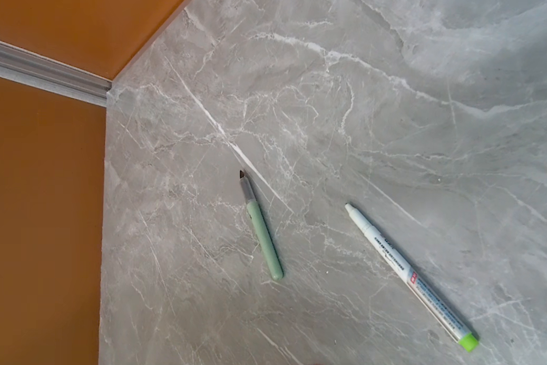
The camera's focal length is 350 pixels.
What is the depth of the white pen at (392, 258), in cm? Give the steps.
Real size ~ 12.8 cm
Opposite edges: (345, 206), (474, 348)
Size in the image = sqrt((474 - 345)**2 + (348 - 206)**2) = 192 px
Depth = focal length * real size / size in the image = 350 * 12.8 / 192 = 23.3 cm
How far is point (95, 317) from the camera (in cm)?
67.3
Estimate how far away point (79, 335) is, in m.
0.650
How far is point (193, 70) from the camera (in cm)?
47.9
